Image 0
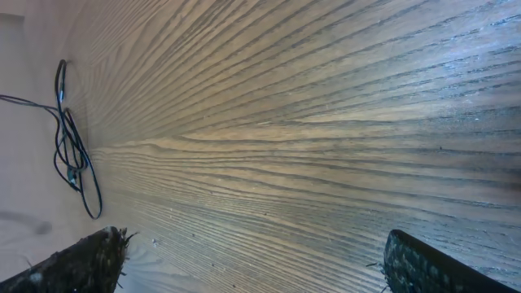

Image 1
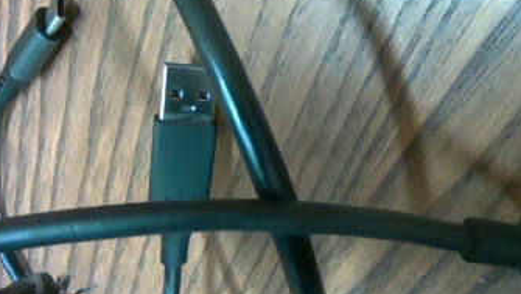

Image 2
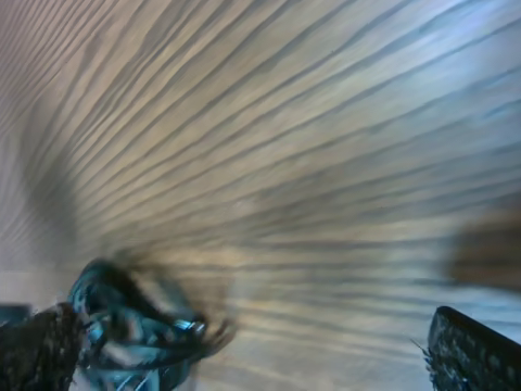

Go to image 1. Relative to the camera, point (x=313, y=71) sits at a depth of 10.7 centimeters.
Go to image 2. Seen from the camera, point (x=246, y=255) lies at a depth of 16.0 centimeters.
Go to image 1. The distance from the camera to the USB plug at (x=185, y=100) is 11.9 centimeters.
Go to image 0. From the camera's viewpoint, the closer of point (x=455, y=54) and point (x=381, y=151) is point (x=455, y=54).
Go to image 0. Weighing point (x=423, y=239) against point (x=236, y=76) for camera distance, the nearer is point (x=423, y=239).
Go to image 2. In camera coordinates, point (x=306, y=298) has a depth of 14.5 centimeters.
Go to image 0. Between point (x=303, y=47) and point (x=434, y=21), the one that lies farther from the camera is point (x=303, y=47).
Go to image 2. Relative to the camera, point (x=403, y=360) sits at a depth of 12.6 centimeters.
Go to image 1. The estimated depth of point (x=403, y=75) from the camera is 9.6 centimeters.
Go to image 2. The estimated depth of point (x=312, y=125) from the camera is 12.0 centimeters.
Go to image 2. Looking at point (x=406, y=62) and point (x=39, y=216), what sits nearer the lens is point (x=406, y=62).
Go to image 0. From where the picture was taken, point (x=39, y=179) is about 77.0 centimeters away.
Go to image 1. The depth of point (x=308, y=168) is 11.6 centimeters.
